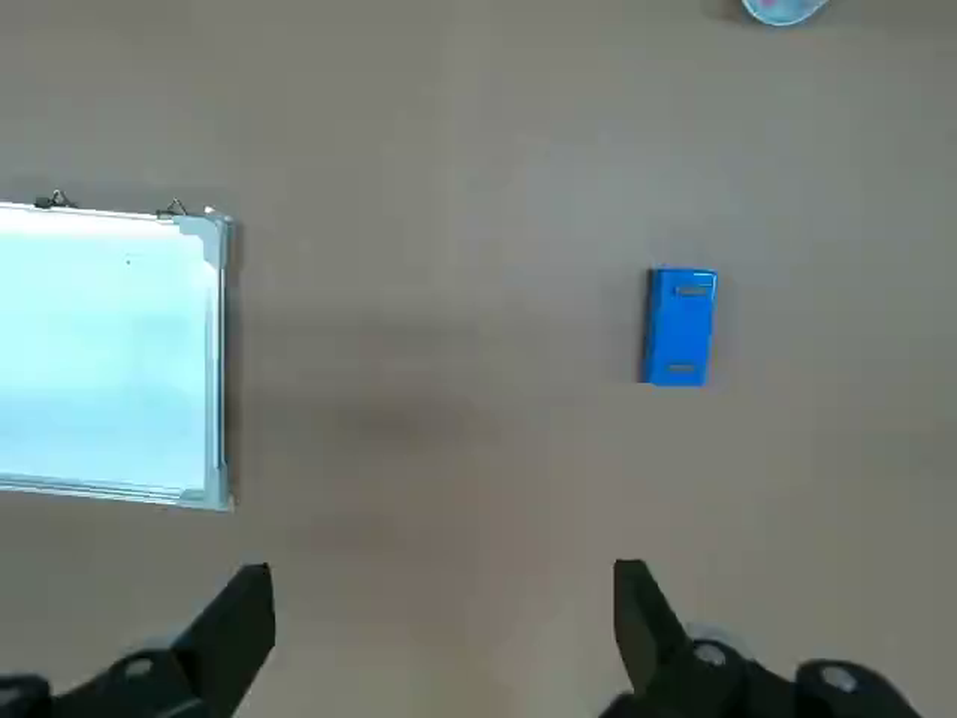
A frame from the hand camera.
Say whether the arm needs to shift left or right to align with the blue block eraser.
Right.
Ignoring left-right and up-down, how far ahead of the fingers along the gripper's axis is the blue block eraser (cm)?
38.1 centimetres.
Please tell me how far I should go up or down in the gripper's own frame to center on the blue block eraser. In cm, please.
7.4 centimetres up.
